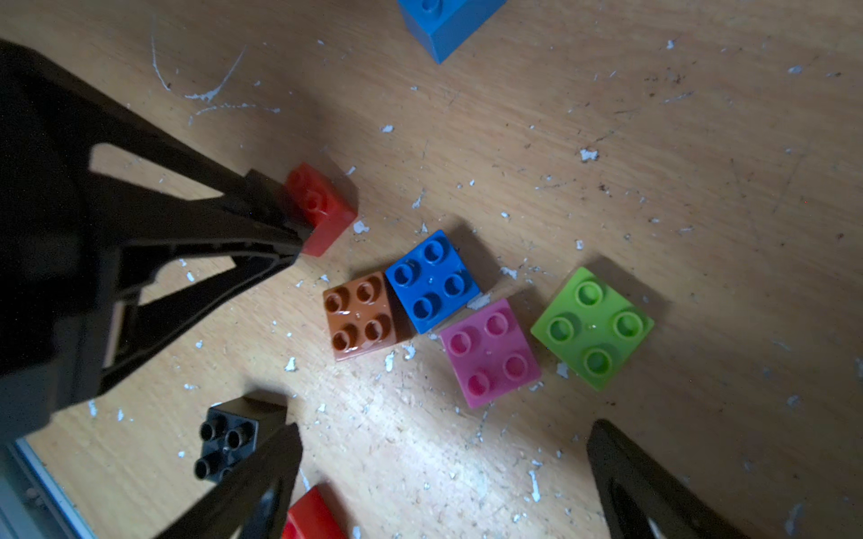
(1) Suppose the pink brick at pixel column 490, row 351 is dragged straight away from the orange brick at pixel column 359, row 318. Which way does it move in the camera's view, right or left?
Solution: Right
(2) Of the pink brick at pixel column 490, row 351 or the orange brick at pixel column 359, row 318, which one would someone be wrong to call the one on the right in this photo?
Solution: The orange brick
